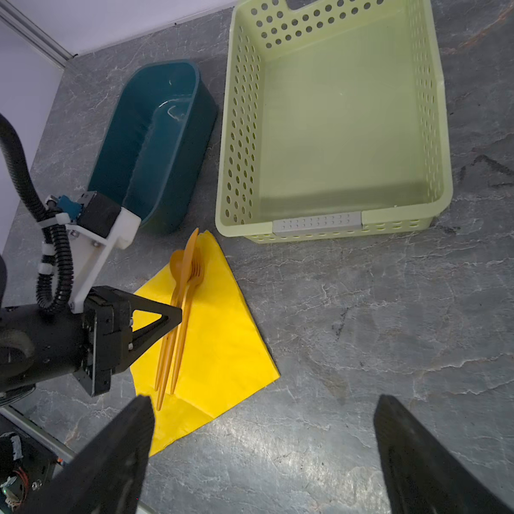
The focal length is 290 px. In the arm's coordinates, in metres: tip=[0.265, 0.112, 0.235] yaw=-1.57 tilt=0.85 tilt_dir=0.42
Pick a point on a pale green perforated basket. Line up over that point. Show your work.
Pale green perforated basket: pixel (336, 140)
Going straight down, the gripper lands at: (352, 362)
Gap right in the image ≈ 0.004 m
Gap up in the image ≈ 0.237 m
Image right, in the arm's axes = (cos(yaw), sin(yaw)) = (cos(-1.57), sin(-1.57)) = (0.001, -1.000)
Image up, in the arm's axes = (-sin(yaw), cos(yaw)) = (1.000, 0.001)
Move = gap right × image right + gap up × image up = 0.004 × (0.001, -1.000) + 0.237 × (1.000, 0.001) = (0.237, -0.004) m
Goal = tip + move = (0.265, 0.112) + (0.237, -0.004) = (0.502, 0.108) m
Distance to move = √(0.237² + (-0.004)²) = 0.237 m
Lined up already (within 0.02 m)? 0.237 ≥ 0.02, so no
